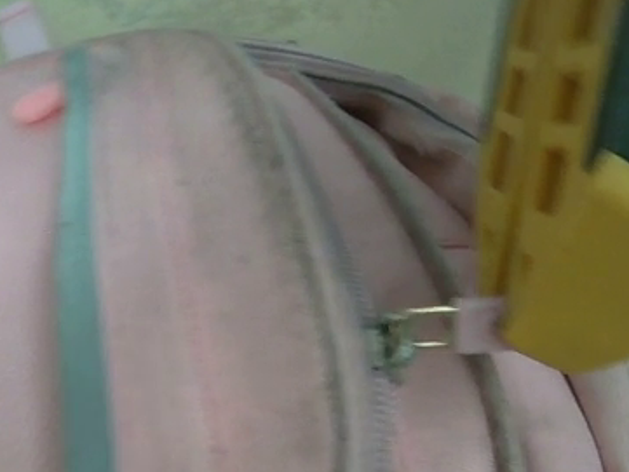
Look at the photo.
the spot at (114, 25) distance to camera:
0.41 m
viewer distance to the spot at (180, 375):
0.14 m
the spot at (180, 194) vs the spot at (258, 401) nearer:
The spot at (258, 401)
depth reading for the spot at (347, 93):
0.24 m
